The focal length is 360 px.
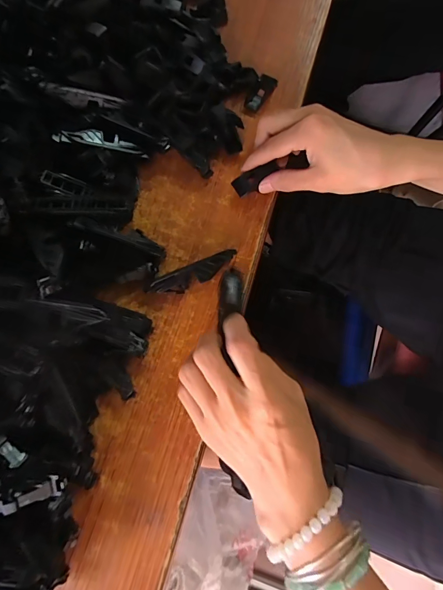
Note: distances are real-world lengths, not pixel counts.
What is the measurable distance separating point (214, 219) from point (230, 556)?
0.68 m

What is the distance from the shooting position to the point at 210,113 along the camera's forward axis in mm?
298

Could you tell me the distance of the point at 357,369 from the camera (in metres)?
0.66

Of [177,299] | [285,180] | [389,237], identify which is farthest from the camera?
[389,237]

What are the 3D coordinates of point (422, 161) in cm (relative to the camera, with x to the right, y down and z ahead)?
(15.4, -10.4, 25.5)

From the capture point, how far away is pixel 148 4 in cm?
30.8

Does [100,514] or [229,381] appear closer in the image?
[229,381]

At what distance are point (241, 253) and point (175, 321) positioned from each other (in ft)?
0.26

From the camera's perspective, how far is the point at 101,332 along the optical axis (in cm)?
28.0

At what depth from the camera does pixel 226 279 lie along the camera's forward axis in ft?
0.99

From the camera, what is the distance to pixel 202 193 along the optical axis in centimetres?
32.4

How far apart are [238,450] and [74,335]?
0.454 ft

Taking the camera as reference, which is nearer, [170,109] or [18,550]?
[18,550]

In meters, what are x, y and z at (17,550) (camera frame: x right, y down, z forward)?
(-0.127, 0.155, 0.264)

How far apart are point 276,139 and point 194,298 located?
15.0 centimetres

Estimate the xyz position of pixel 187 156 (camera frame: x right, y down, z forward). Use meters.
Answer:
(-0.030, -0.129, 0.312)

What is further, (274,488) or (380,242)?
(380,242)

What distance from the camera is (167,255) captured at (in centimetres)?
31.7

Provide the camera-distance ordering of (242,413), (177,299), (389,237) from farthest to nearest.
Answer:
(389,237), (177,299), (242,413)

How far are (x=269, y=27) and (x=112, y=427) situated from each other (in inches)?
15.86

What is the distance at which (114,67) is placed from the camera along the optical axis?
0.960 feet

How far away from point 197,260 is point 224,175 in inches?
3.34

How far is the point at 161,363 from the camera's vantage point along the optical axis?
313 millimetres
